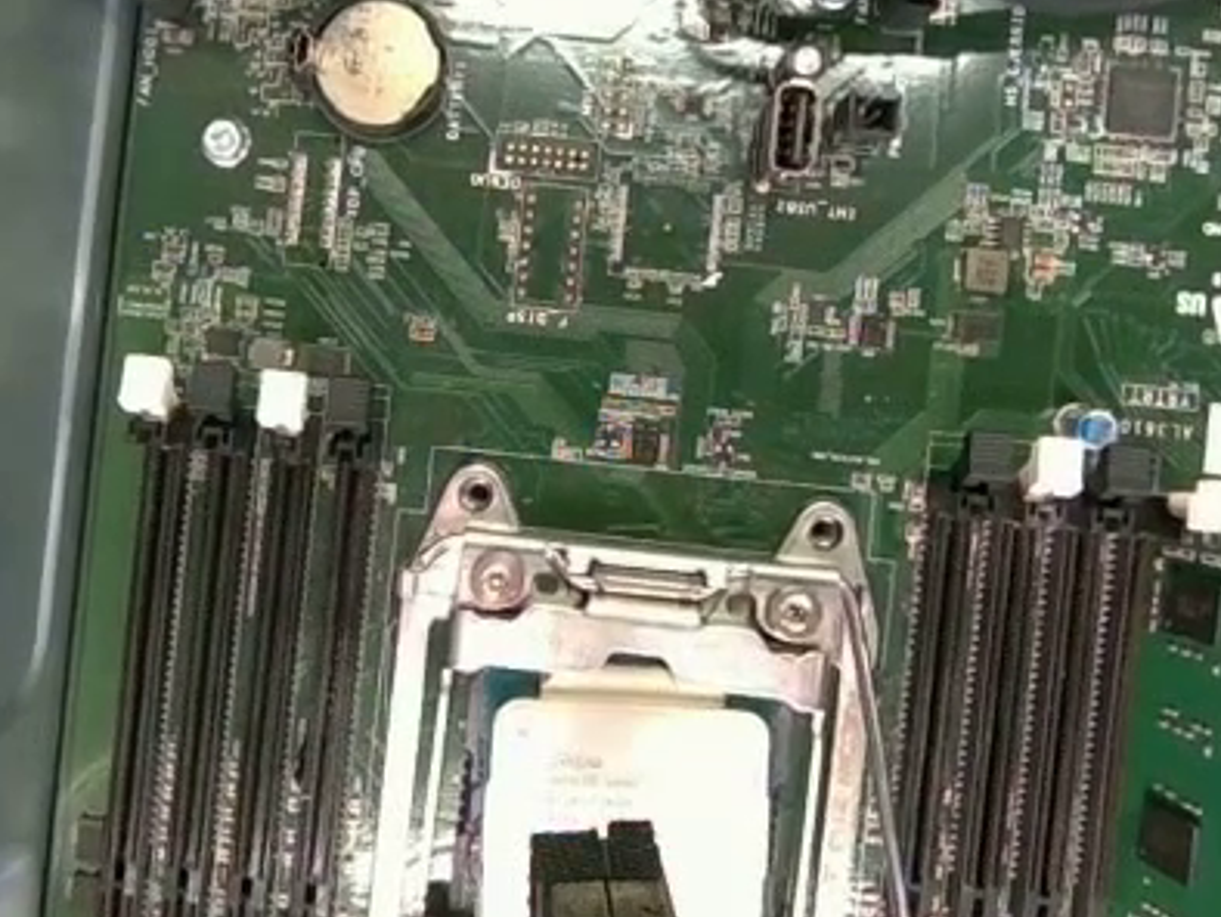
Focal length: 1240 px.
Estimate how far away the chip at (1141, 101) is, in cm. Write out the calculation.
Physical size ~ 1.2 cm
Edges: (1138, 139), (1145, 65)
Size in the image = sqrt((1145 - 1138)**2 + (139 - 65)**2) = 74 px
Depth = focal length * physical size / size in the image = 1240 * 1.2 / 74 = 20.1 cm
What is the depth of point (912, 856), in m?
0.19
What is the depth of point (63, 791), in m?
0.20
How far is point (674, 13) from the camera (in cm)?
19.8
